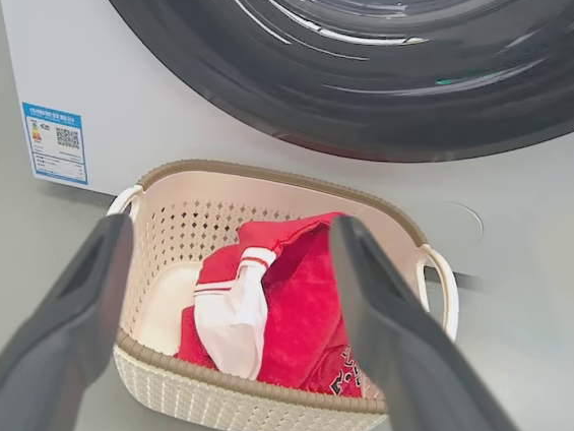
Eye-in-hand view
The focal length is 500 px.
[request] what is distance of the white washing machine at <97, 47> to the camera
Give it in centimeters. Answer in JSON.
[reply] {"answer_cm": 42.0}
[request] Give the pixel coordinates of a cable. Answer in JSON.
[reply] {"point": null}
